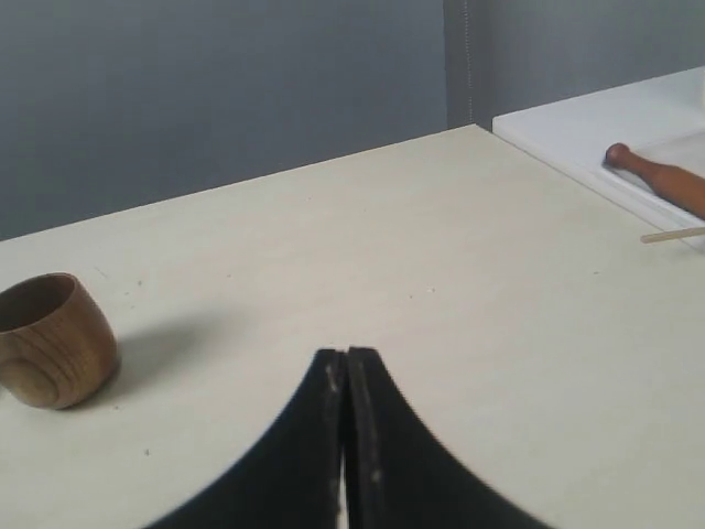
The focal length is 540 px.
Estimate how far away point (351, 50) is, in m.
0.906
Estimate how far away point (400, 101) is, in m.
0.979
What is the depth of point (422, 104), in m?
0.996
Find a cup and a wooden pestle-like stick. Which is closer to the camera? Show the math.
Cup: pixel (57, 338), depth ≈ 35.0 cm
Wooden pestle-like stick: pixel (672, 182), depth ≈ 45.7 cm
Depths: 35.0 < 45.7
Answer: cup
